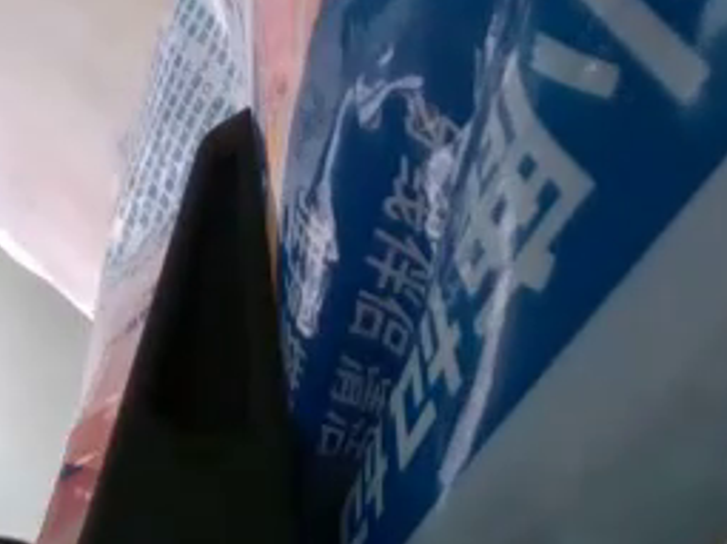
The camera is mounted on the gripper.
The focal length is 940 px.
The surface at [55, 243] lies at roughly 8 in from the camera.
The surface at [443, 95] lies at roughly 3 in from the camera.
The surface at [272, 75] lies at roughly 4 in from the camera.
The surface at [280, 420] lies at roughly 3 in from the camera.
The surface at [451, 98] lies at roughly 3 in from the camera.
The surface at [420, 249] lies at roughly 3 in from the camera.
